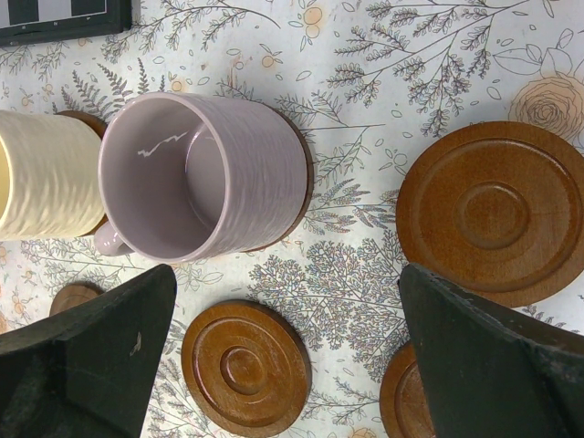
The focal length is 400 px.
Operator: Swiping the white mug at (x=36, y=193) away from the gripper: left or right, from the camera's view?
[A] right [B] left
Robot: [B]
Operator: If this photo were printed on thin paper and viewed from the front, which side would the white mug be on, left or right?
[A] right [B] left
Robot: [B]
